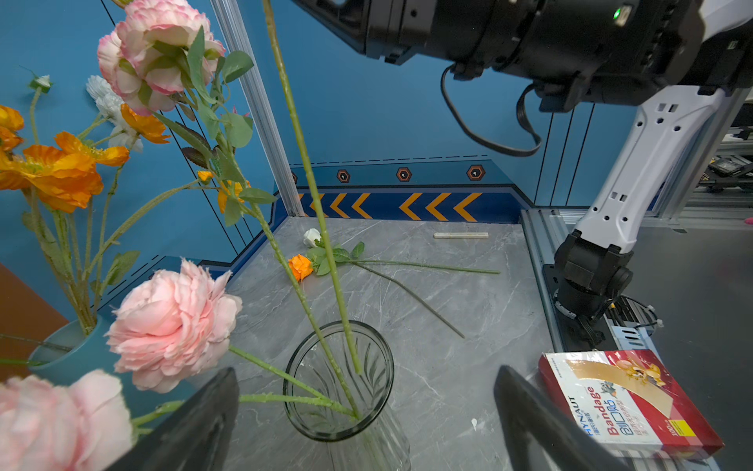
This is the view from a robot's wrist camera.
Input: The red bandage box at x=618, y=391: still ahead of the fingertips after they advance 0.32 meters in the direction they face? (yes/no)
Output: No
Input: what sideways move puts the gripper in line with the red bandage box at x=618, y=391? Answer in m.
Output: 0.318 meters right
